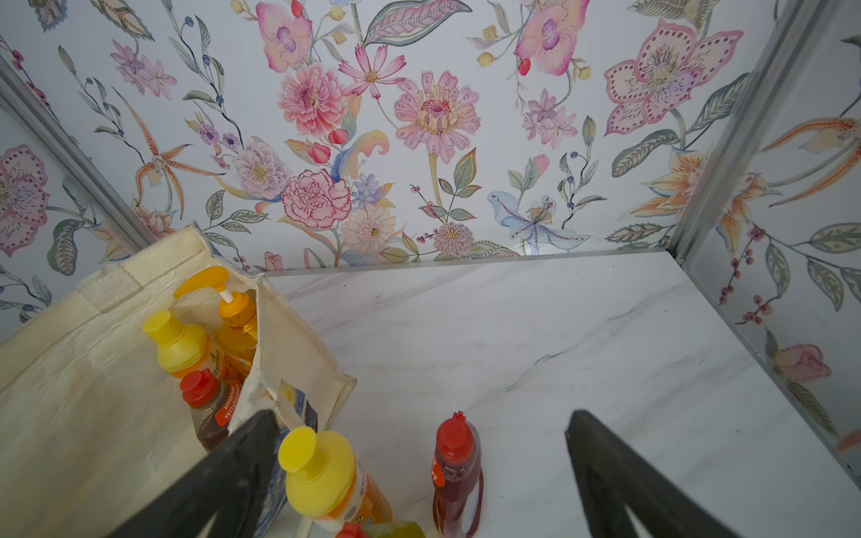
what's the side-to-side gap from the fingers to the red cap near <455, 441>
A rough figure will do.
26 mm right
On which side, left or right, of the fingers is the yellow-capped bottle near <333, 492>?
Left
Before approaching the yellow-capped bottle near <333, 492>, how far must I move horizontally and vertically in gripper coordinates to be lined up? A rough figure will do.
66 mm left, 156 mm down
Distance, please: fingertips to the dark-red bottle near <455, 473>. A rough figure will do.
About 190 mm
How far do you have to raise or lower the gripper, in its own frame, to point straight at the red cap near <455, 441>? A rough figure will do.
135 mm down
